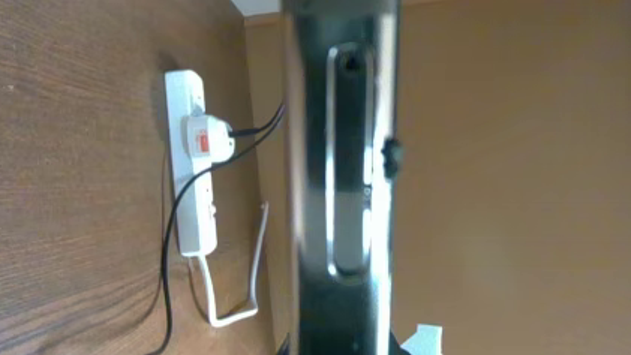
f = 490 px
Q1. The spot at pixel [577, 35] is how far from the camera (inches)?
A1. 33

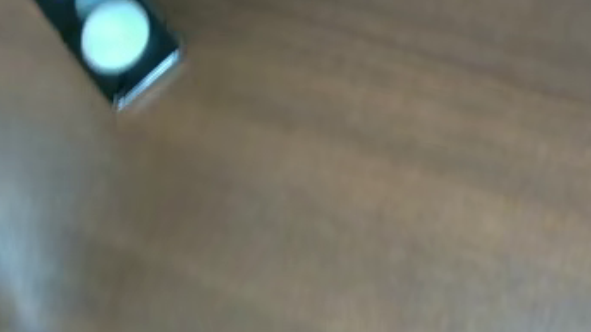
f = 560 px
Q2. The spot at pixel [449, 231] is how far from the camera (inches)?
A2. 14

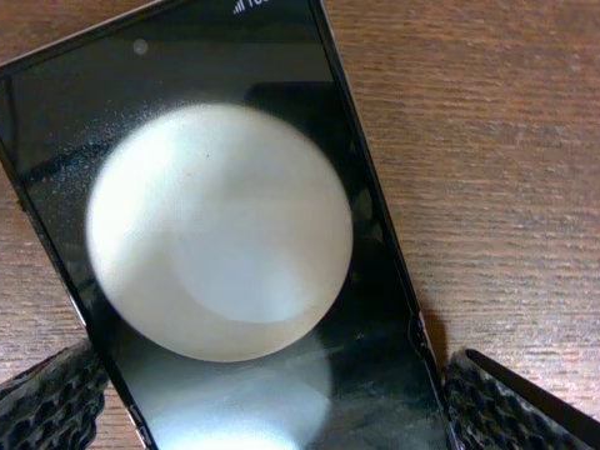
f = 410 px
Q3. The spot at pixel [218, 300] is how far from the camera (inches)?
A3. 3

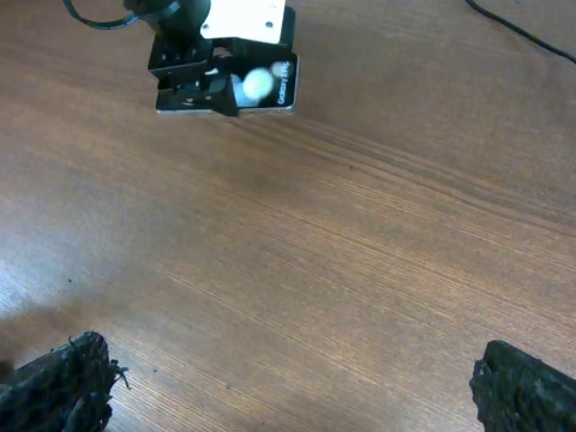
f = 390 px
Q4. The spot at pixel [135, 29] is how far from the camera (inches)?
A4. 20

